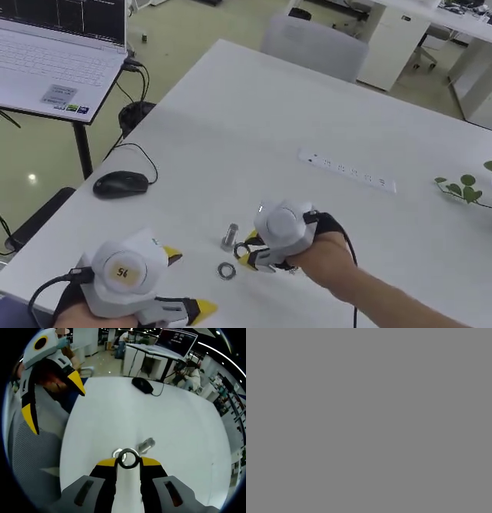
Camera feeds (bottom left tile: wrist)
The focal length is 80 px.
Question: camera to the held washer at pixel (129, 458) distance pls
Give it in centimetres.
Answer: 18.6

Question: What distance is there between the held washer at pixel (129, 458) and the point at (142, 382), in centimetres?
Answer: 29.3

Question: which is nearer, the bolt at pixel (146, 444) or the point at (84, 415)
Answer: bolt at pixel (146, 444)

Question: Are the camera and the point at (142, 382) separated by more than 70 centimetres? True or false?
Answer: false

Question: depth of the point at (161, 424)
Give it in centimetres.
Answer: 25.0

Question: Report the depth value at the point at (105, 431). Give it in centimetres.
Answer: 21.8

